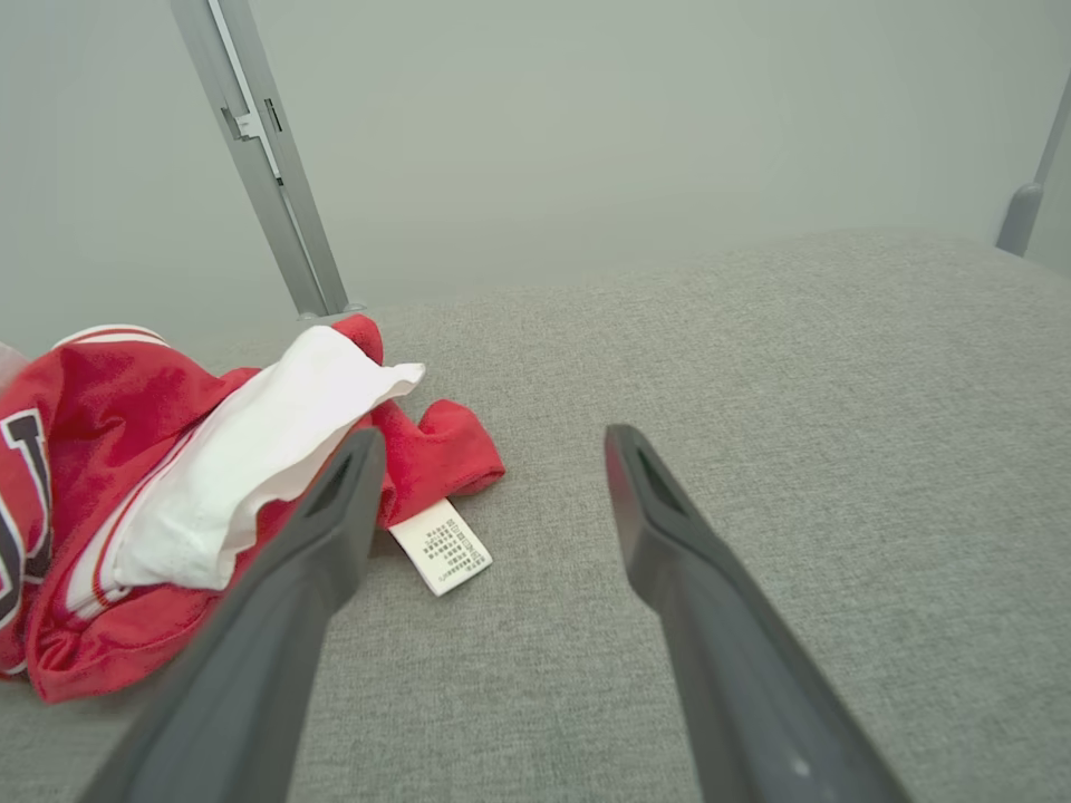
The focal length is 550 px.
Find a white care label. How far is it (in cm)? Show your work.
Location: (436, 539)
Edge pixels: (419, 513), (465, 579)
Size in pixels = sqrt((465 - 419)**2 + (579 - 513)**2) = 80 px
Actual size ~ 2.9 cm
Depth = focal length * actual size / size in pixels = 550 * 2.9 / 80 = 19.9 cm
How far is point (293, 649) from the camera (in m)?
0.068
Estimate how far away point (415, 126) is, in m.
0.631
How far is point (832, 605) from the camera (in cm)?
16.8
